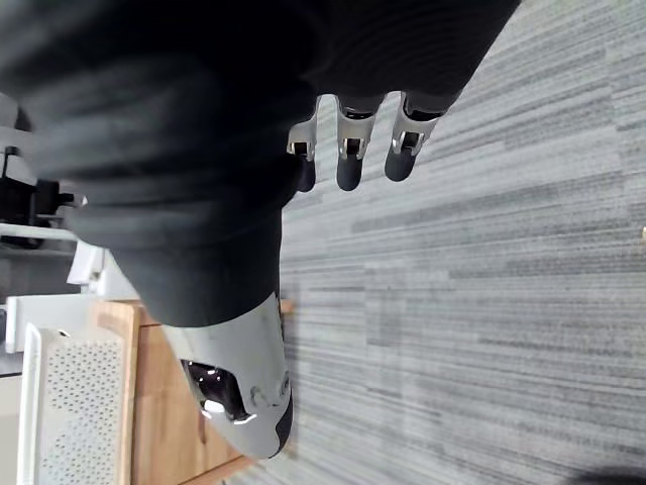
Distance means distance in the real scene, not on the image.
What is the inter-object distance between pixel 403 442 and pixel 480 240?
44.2 centimetres

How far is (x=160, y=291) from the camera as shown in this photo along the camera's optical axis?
0.063 metres

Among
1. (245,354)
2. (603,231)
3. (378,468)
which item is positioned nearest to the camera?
(245,354)

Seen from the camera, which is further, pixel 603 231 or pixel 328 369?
pixel 328 369

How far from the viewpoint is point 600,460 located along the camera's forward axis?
1.409ft

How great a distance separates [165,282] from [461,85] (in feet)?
0.307

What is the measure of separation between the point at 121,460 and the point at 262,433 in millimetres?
666

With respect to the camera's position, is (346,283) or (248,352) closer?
(248,352)

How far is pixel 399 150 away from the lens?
155mm

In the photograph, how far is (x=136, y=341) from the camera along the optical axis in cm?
60.5

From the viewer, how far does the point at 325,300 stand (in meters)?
0.830

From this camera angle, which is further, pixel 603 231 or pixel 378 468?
pixel 378 468

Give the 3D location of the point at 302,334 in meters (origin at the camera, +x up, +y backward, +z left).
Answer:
(-0.233, -0.878, 0.035)

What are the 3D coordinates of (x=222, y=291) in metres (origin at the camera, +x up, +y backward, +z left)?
(-0.008, -0.064, 0.019)

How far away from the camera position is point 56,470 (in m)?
0.490

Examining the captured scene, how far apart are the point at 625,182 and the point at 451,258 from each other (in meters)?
0.275

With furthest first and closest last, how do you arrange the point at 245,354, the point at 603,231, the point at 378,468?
the point at 378,468 > the point at 603,231 > the point at 245,354

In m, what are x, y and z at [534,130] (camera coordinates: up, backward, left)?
(0.217, -0.532, -0.386)

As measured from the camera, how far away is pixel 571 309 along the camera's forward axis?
1.560 feet

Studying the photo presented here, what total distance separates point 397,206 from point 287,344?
1.686 ft

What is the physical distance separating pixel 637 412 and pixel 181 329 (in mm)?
624

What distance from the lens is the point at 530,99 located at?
541 millimetres

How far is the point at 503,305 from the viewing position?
0.540 meters
